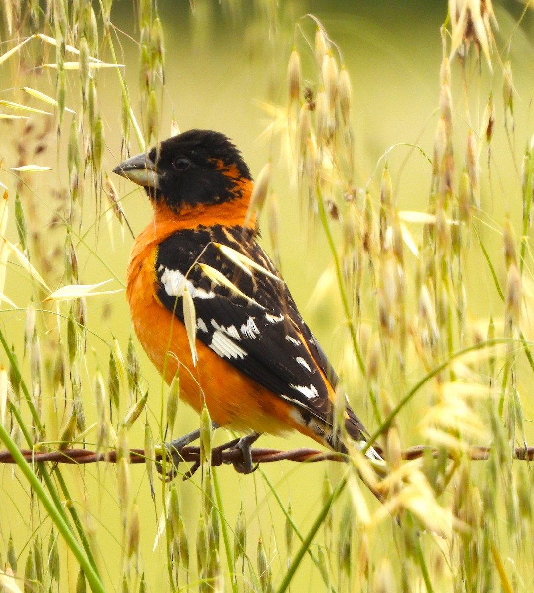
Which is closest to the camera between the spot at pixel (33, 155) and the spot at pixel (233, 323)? The spot at pixel (33, 155)
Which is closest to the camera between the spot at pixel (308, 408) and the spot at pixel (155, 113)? The spot at pixel (155, 113)
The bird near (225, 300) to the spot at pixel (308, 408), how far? 2.5 inches
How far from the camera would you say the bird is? 19.3 inches
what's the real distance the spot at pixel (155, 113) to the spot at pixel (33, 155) 2.7 inches
